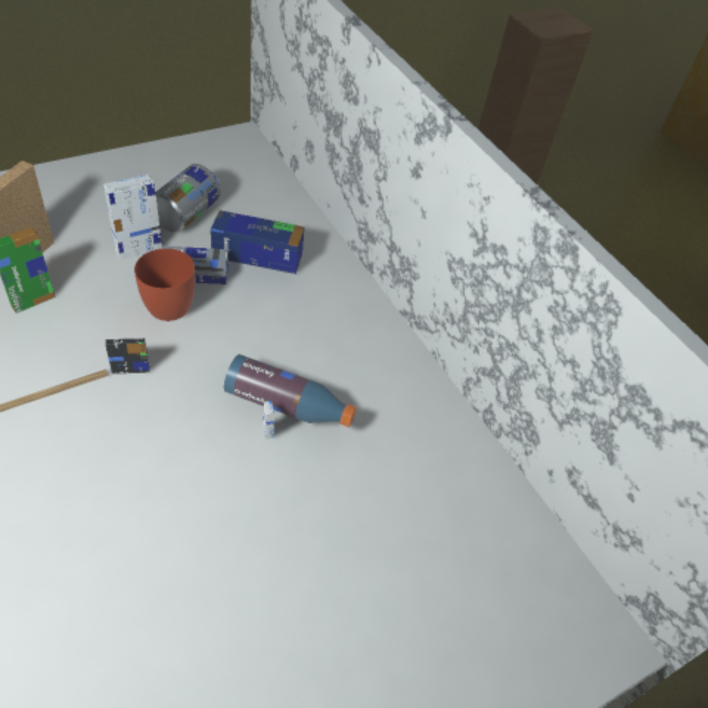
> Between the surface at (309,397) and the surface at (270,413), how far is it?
5.9 centimeters
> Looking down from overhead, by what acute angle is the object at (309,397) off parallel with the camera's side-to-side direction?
20°
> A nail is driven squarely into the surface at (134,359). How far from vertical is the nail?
90°
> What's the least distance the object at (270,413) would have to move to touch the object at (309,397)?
1.3 centimeters
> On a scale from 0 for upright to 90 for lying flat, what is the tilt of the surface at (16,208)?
0°
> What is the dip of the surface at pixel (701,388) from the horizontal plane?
90°
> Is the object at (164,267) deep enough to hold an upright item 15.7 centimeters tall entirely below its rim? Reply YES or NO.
NO
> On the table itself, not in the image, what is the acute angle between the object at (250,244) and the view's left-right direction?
10°
